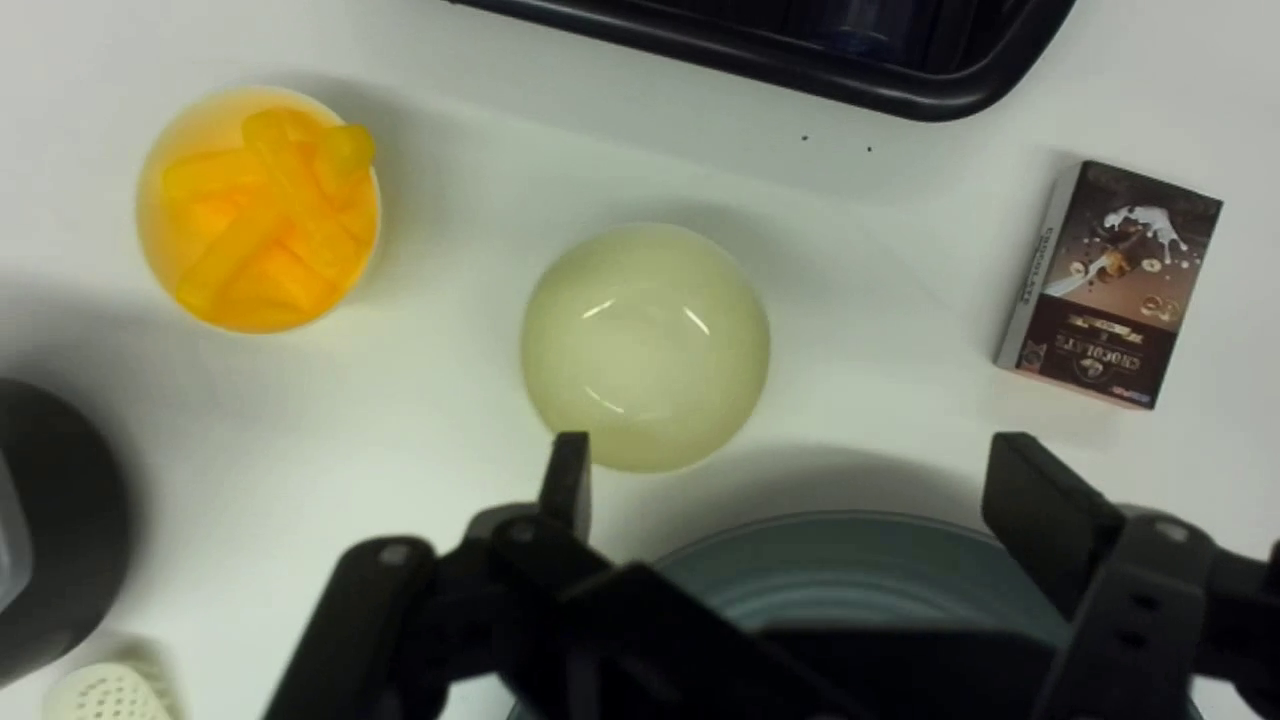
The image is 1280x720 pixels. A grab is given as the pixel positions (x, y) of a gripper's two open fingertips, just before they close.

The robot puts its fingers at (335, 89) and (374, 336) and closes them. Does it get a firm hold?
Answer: Yes

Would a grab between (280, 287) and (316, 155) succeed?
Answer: No

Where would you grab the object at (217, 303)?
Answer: [[272, 341], [324, 99]]

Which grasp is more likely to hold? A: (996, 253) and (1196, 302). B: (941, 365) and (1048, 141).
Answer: A

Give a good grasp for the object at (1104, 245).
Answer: [[997, 259], [1190, 315]]

